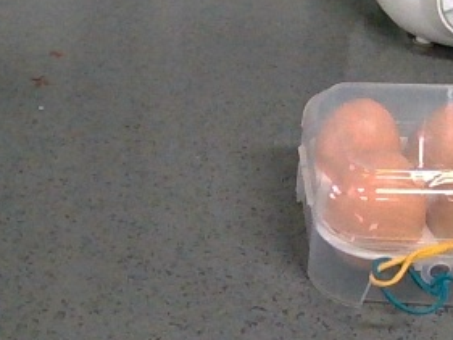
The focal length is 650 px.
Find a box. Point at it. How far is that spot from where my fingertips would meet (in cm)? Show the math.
Where the fingertips would meet: pixel (255, 295), depth ~ 10.2 cm
Box: pixel (410, 170), depth ~ 25.9 cm
Forward = object depth - fingertip depth = 25.9 - 10.2 = 15.7 cm
Right of the fingertips ~ 7.6 cm
Down from the fingertips ~ -1.7 cm
Straight-line distance = sqrt(forward**2 + right**2 + down**2) = sqrt(15.7**2 + 7.6**2 + (-1.7)**2) = 17.5 cm
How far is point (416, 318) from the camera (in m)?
0.271
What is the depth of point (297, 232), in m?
0.315
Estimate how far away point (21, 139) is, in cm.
38.2
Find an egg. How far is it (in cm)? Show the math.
Pixel: (378, 202)
Opposite edges: (326, 201), (423, 194)
Size in pixels = sqrt((423 - 326)**2 + (201 - 194)**2) = 97 px
Actual size ~ 3.8 cm
Depth = focal length * actual size / size in pixels = 650 * 3.8 / 97 = 25.5 cm
